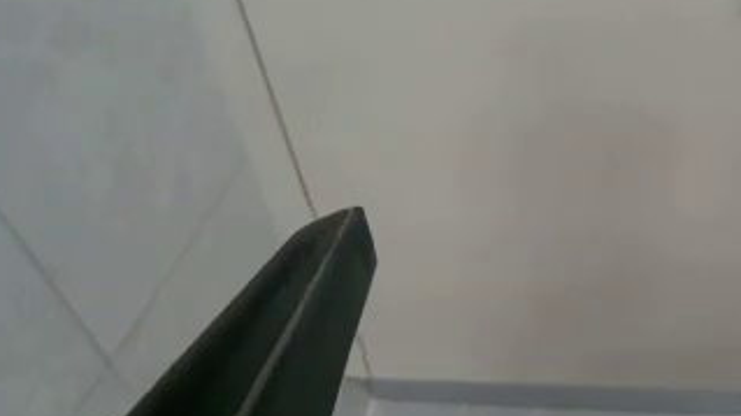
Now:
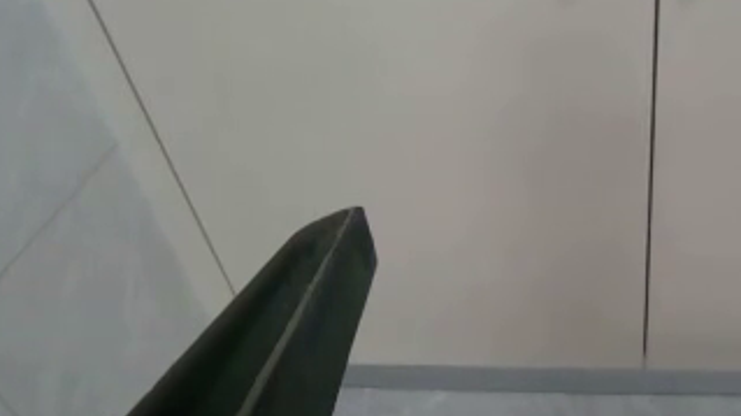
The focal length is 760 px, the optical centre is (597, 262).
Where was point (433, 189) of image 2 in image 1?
[575, 206]
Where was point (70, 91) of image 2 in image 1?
[212, 101]
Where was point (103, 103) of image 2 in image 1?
[242, 113]
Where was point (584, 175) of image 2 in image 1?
[735, 194]
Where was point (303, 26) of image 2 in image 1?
[466, 37]
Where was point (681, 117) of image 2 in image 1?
out of view
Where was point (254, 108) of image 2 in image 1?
[400, 120]
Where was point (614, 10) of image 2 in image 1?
out of view
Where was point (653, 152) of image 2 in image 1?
out of view
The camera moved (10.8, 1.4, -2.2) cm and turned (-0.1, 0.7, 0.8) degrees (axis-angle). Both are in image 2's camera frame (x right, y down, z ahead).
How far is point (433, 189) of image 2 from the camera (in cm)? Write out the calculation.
In image 1: (575, 206)
Lens distortion: small
With the camera's turn undone = (575, 206) rotated by (0.1, -0.7, -0.8) degrees = (565, 205)
Parallax in x = 565 − 433 = 132 px
Pixels from centre = 565 − 597 = -32 px
Depth = (focal length × move right − pixels from centre × move ahead) / parallax = (760 × 10.8 − (-32) × (-2.2)) / 132 = (8208 − 70.4) / 132 = 8137.6 / 132 = 61.6 cm
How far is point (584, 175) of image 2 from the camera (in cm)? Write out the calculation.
In image 1: (735, 194)
Lens distortion: small
With the camera's turn undone = (735, 194) rotated by (0.1, -0.7, -0.8) degrees = (724, 191)
Parallax in x = 724 − 584 = 140 px
Pixels from centre = 724 − 597 = 127 px
Depth = (focal length × move right − pixels from centre × move ahead) / parallax = (760 × 10.8 − 127 × (-2.2)) / 140 = (8208 − (-279.4)) / 140 = 8487.4 / 140 = 60.6 cm
